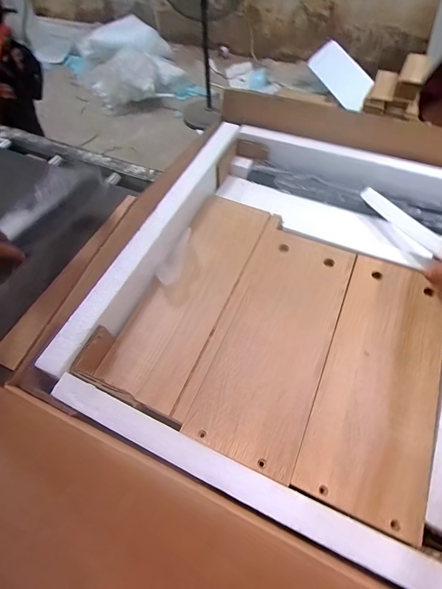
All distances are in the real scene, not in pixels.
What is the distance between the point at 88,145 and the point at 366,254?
7.394 feet

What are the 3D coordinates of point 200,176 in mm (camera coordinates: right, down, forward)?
(-31, -175, 476)

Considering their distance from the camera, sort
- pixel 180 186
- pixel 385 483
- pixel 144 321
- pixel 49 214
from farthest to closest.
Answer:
pixel 49 214
pixel 180 186
pixel 144 321
pixel 385 483

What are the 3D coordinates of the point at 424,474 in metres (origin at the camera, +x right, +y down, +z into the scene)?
(0.192, 0.169, 0.306)

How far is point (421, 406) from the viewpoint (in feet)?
1.107

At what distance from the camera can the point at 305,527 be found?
246 mm

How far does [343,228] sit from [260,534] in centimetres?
38.8

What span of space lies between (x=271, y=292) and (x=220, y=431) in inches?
7.09

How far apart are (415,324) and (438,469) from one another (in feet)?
0.508

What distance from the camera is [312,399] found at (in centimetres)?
34.5

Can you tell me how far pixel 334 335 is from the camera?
0.384 meters

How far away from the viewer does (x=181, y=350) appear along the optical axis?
378mm

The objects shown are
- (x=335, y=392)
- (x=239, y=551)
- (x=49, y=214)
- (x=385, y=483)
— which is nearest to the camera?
(x=239, y=551)

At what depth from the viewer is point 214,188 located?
1.692 ft

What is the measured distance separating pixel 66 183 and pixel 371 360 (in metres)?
0.623

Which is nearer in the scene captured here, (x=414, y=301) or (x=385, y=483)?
(x=385, y=483)

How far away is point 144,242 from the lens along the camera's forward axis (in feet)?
1.327

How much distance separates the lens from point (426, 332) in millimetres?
382

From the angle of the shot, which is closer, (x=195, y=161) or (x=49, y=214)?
(x=195, y=161)

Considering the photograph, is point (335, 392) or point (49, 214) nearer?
point (335, 392)

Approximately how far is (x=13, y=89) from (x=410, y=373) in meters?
1.741

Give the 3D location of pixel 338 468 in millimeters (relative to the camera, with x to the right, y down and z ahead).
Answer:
(113, 167, 311)

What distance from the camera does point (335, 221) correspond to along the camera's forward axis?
478 mm
